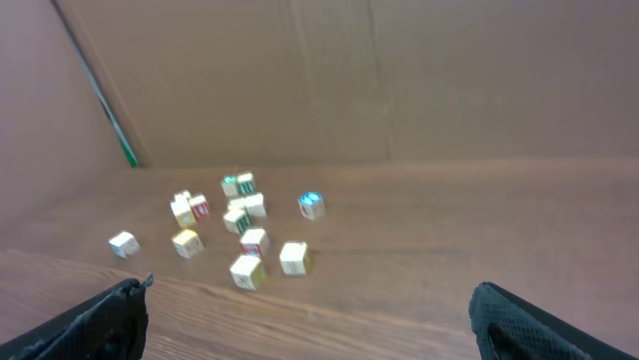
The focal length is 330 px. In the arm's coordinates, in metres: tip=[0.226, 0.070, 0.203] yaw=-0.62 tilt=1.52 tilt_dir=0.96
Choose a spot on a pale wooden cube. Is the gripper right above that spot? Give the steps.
Pale wooden cube: at (247, 268)
Where the gripper would land: below the image
Gap right in the image: about -0.134 m
Gap up in the image: about 0.244 m
Image right, in the arm's axes = (cos(yaw), sin(yaw)) = (cos(-0.62), sin(-0.62)) = (0.814, -0.581)
Image up, in the arm's axes = (-sin(yaw), cos(yaw)) = (0.581, 0.814)
Move = gap right * image right + gap up * image up = -0.134 * (0.814, -0.581) + 0.244 * (0.581, 0.814) = (0.033, 0.276) m
Target = tip + move = (0.226, 0.070) + (0.033, 0.276) = (0.259, 0.346) m
Length of the move = sqrt(0.033^2 + 0.276^2) = 0.278 m
Lined up (within 0.02 m)? 0.278 >= 0.02, so no
